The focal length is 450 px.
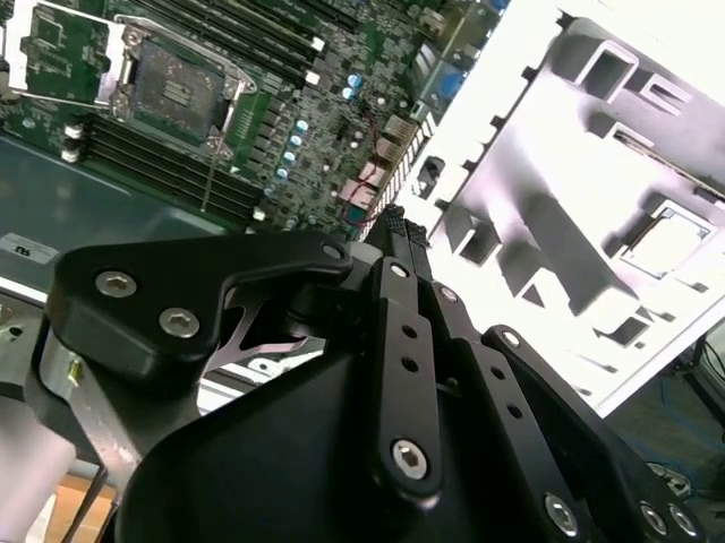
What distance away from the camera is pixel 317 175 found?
14.04 inches

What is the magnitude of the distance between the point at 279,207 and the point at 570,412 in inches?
12.13

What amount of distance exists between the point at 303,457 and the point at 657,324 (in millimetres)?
491

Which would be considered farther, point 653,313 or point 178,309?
point 653,313

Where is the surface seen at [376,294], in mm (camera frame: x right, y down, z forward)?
(4, 6, 105)

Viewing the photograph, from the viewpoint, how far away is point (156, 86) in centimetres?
32.2

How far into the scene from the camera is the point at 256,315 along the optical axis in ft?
0.350

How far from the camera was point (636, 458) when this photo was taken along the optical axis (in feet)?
0.292

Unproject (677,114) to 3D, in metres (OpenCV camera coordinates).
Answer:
(0.223, -0.109, 0.313)

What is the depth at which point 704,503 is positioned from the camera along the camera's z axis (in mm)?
1978

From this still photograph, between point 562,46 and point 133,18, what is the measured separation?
0.297 meters

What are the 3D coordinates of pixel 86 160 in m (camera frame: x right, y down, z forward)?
(-0.216, -0.086, 0.351)

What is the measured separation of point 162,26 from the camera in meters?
0.303

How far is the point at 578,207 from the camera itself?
37.6cm

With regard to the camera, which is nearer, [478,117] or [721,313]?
[478,117]

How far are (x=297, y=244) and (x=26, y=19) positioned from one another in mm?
279

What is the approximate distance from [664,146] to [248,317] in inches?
14.79

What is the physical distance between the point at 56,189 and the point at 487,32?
0.312 metres

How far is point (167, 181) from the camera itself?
36.1cm

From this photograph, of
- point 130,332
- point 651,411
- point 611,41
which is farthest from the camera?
point 651,411

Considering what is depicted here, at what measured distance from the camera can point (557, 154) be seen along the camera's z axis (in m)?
0.354

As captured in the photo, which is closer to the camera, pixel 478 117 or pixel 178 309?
pixel 178 309

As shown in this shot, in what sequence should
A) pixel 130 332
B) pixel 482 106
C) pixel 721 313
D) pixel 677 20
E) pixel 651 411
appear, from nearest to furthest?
1. pixel 130 332
2. pixel 482 106
3. pixel 677 20
4. pixel 721 313
5. pixel 651 411
